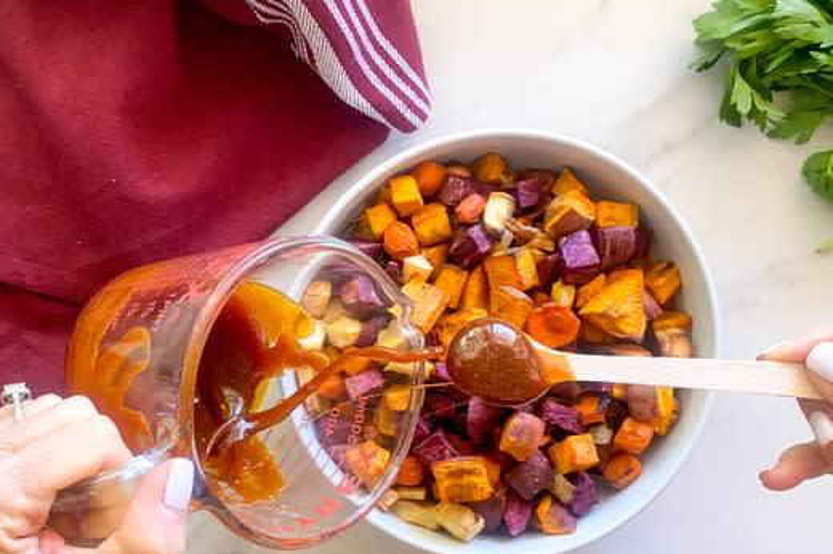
Can you estimate how wide the glass measuring cup actually is?
(a) 12.9 cm
(b) 6.9 cm
(a) 12.9 cm
Tell me the width of the white ceramic bowl in the real world.
(a) 13.4 cm
(b) 5.1 cm
(c) 8.3 cm
(d) 21.6 cm
(d) 21.6 cm
